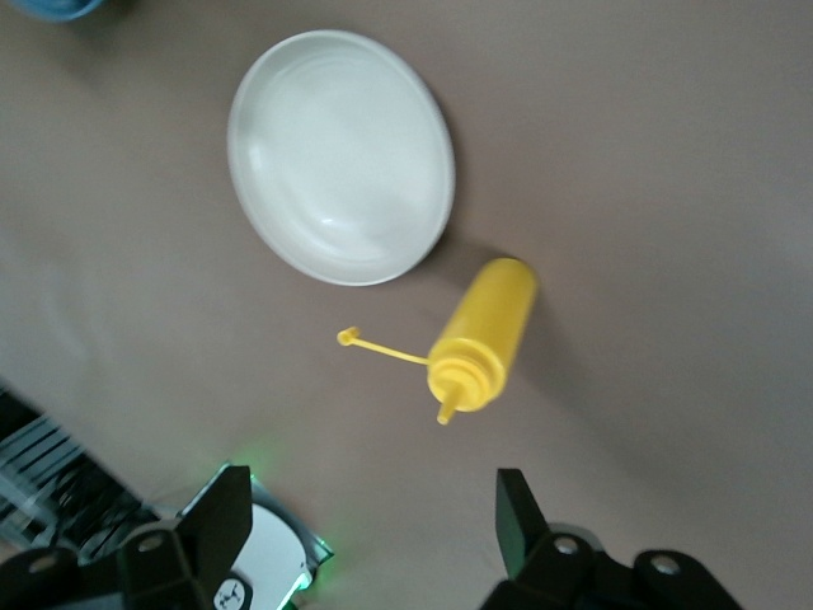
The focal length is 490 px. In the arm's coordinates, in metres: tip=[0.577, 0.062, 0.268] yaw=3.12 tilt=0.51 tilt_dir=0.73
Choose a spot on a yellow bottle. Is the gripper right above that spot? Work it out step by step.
Yellow bottle: at (482, 338)
Spot straight below the gripper: (520, 241)
Offset right in the picture ≈ 0.000 m
Offset up in the picture ≈ -0.021 m
Picture right, in the arm's axes = (cos(yaw), sin(yaw)) = (cos(3.12), sin(3.12)) = (-1.000, 0.022)
Picture up, in the arm's axes = (-sin(yaw), cos(yaw)) = (-0.022, -1.000)
Move = offset right · picture right + offset up · picture up = 0.000 · (-1.000, 0.022) + (-0.021) · (-0.022, -1.000) = (0.000, 0.021) m
New position = tip + move = (0.577, 0.062) + (0.000, 0.021) = (0.577, 0.083) m
Length of the move = √(0.000² + 0.021²) = 0.021 m
Lined up (within 0.02 m)? 0.021 ≥ 0.02, so no
